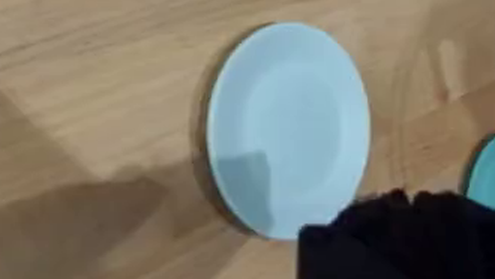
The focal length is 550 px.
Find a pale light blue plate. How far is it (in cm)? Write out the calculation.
Pixel: (287, 119)
Edge pixels: (288, 23), (288, 239)
Span in the image = 239 - 23 = 216 px
Physical span: about 11.4 cm
Distance from the camera = focal length * physical span / span in the image = 550 * 11.4 / 216 = 29.0 cm
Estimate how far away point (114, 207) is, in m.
0.233
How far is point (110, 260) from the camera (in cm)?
23.3
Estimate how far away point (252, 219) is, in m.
0.274
